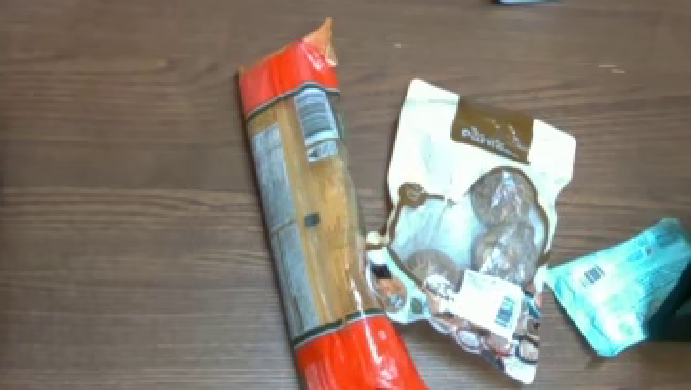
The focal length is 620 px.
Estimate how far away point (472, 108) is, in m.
0.530
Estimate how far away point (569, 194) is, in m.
0.533
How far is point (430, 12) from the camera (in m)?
0.586
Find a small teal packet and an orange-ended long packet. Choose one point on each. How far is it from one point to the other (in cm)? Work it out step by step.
Small teal packet: pixel (611, 285), depth ≈ 47.0 cm
Orange-ended long packet: pixel (352, 356), depth ≈ 38.9 cm
Gap in the image plane ≈ 19.4 cm
Depth gap = 47.0 - 38.9 = 8.1 cm
Total distance = sqrt(gap in the image plane^2 + depth gap^2) = sqrt(19.4^2 + 8.1^2) = 21.0 cm
